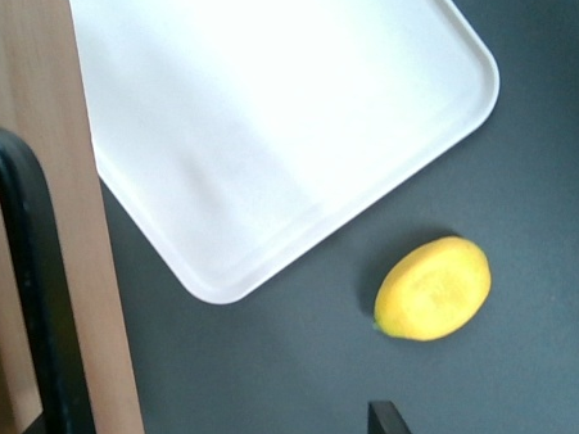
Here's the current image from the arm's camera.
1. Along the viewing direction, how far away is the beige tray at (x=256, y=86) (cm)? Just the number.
36.4
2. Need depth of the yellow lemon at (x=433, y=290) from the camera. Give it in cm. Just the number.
33.7
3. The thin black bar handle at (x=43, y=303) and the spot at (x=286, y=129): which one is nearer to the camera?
thin black bar handle at (x=43, y=303)
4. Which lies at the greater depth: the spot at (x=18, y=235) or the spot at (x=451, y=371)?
spot at (x=451, y=371)
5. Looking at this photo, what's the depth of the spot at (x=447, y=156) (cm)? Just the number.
35.9
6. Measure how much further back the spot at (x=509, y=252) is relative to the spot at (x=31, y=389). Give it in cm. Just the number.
21.1
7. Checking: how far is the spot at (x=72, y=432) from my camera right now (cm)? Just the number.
11.5
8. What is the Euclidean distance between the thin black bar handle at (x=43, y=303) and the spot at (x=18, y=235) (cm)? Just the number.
1.7
